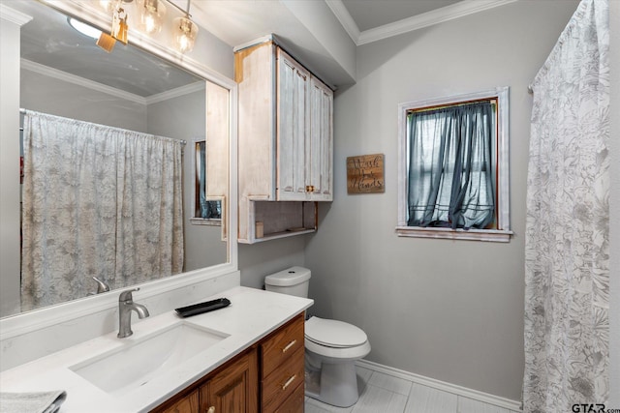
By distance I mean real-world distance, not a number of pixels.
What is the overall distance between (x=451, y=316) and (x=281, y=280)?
1.29m

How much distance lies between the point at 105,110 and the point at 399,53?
205cm

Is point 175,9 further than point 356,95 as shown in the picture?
No

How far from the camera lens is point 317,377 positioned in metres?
2.12

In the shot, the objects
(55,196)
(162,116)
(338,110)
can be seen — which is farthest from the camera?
(338,110)

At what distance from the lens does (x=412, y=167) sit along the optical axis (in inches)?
84.6

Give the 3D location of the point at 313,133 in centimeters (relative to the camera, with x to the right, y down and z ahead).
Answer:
(3, -56, 209)

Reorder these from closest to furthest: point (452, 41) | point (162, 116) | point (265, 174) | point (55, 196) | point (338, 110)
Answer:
point (55, 196) < point (162, 116) < point (265, 174) < point (452, 41) < point (338, 110)

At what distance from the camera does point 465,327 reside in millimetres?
1979

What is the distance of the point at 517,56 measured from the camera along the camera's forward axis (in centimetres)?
181

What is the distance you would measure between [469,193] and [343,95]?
132cm

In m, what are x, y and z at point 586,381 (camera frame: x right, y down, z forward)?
(1.03, 0.65, 1.01)

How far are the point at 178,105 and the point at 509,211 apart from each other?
217cm

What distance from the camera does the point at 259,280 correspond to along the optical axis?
2.02m

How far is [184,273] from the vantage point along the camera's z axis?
4.88 feet

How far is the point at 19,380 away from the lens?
844 mm

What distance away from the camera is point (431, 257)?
2076 mm

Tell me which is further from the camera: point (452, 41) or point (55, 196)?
point (452, 41)

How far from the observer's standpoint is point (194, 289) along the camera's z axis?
152cm

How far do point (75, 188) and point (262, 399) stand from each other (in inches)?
45.9

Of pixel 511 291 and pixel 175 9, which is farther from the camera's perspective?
pixel 511 291

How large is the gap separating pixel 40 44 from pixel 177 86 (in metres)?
0.56

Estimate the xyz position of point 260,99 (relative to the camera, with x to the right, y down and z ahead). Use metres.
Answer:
(-0.31, -0.67, 1.71)
